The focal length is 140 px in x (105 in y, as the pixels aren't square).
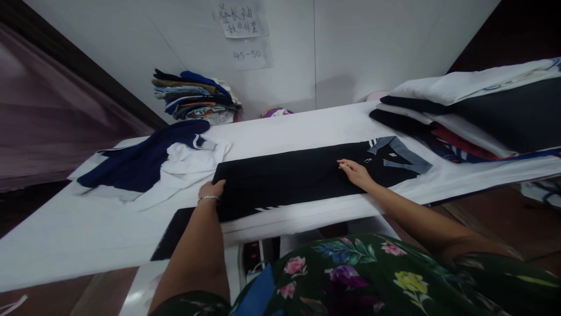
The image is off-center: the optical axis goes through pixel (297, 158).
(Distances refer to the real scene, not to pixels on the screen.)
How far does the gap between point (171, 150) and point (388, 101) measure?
1.011 m

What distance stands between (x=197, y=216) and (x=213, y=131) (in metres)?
0.635

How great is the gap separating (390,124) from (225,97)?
1.105 meters

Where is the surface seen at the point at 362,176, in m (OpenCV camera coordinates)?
(0.186, 0.068, 0.391)

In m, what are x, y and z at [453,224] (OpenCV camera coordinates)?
(0.306, 0.171, 0.266)

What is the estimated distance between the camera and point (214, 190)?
427mm

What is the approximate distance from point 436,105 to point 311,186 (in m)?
0.573

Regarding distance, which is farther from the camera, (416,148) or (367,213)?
(416,148)

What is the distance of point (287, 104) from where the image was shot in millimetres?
1403

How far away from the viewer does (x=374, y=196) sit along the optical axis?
0.372 metres

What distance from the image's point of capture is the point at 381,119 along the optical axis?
27.98 inches

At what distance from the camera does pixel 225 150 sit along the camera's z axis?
643 millimetres

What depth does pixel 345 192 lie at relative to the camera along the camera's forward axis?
42.9 centimetres

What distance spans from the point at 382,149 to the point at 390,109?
284 mm

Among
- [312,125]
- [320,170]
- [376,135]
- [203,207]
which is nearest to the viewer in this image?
[203,207]

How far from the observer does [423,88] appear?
45.8 centimetres

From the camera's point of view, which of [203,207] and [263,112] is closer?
[203,207]

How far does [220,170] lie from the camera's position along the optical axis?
513 mm

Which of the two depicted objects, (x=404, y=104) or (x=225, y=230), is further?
(x=404, y=104)

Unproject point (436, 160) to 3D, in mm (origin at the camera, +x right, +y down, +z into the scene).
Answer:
(495, 9, 484)

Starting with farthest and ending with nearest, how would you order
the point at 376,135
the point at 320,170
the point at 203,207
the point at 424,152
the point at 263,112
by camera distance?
1. the point at 263,112
2. the point at 376,135
3. the point at 424,152
4. the point at 320,170
5. the point at 203,207

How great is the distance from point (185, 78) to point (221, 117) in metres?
0.423

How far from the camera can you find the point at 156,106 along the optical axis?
3.866 feet
